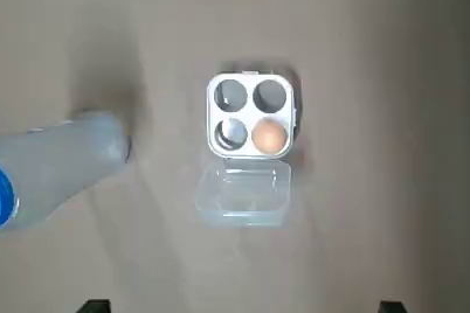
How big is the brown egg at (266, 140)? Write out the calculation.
Actual size ~ 4.0 cm
Endpoints: (261, 152), (276, 122)
Size in pixels = sqrt((276 - 261)**2 + (152 - 122)**2) = 34 px
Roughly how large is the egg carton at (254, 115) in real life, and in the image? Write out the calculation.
Actual size ~ 10.7 cm
Endpoints: (207, 113), (295, 117)
Size in pixels = sqrt((295 - 207)**2 + (117 - 113)**2) = 88 px
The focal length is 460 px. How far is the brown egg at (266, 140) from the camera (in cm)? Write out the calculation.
Distance from the camera = focal length * actual size / size in pixels = 460 * 4.0 / 34 = 54.1 cm
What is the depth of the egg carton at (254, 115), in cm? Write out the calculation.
Distance from the camera = focal length * actual size / size in pixels = 460 * 10.7 / 88 = 55.9 cm
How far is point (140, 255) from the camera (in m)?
0.625
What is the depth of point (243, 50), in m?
0.562
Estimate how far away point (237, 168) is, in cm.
58.1
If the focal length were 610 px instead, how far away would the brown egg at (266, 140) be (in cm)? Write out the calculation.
Distance from the camera = focal length * actual size / size in pixels = 610 * 4.0 / 34 = 71.8 cm
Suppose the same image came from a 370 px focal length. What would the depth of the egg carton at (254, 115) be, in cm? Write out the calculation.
Distance from the camera = focal length * actual size / size in pixels = 370 * 10.7 / 88 = 45.0 cm
